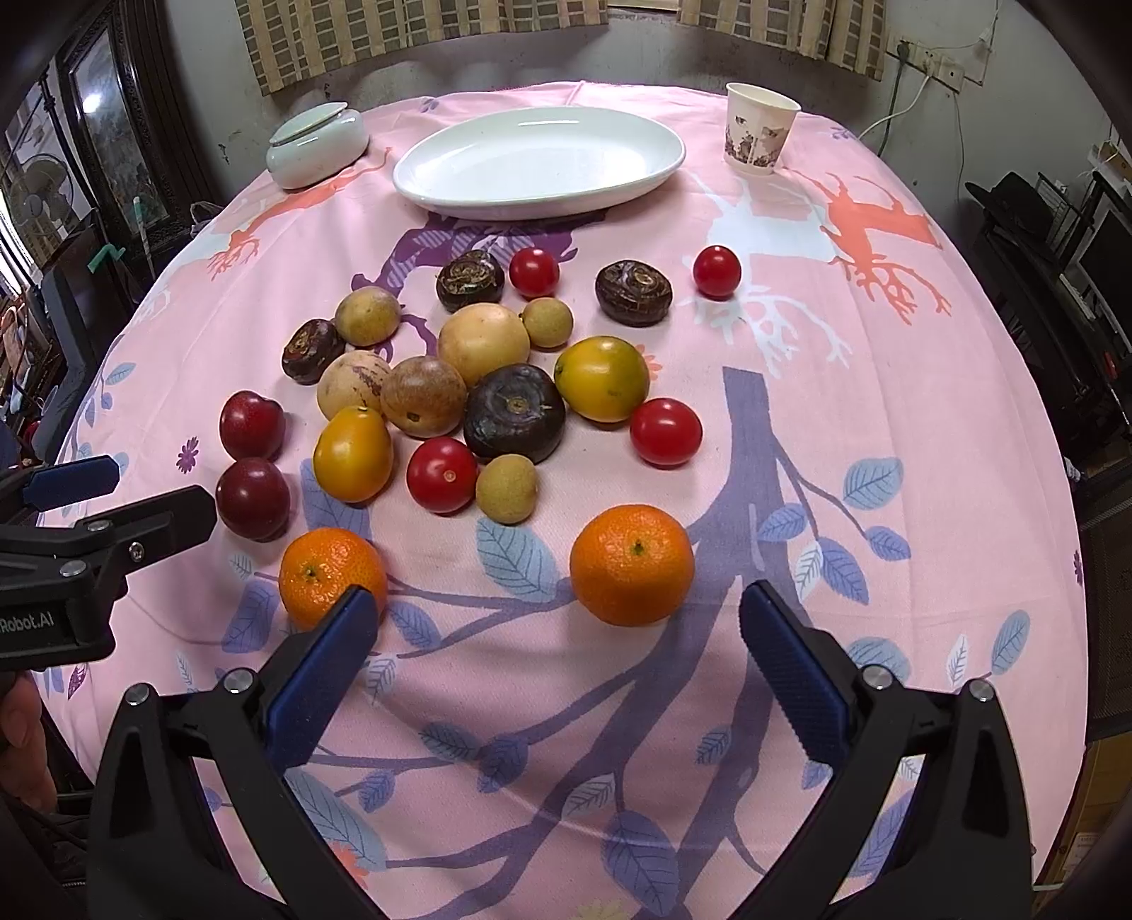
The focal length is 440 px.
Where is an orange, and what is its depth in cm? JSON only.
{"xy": [630, 560], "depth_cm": 14.1}
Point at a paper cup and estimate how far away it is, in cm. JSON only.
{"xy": [760, 116], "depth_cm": 26.3}
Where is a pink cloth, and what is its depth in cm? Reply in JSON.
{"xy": [878, 464], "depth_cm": 18.1}
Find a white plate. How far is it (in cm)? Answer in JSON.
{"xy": [521, 164], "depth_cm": 33.5}
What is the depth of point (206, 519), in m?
0.106
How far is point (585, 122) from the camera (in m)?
0.359
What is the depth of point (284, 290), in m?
0.282
